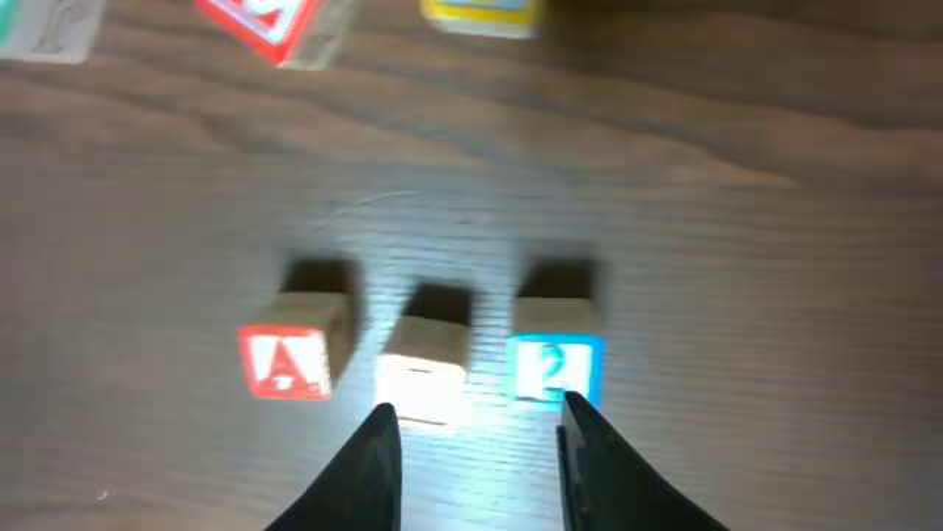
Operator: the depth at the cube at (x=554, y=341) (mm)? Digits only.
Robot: 156
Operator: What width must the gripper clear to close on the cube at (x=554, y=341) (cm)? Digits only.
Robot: 3.0
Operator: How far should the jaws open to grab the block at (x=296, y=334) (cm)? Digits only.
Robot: 3.9
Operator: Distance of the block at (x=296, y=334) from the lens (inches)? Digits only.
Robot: 6.5
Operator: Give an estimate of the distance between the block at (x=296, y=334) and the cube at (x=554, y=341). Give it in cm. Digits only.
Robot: 8.7
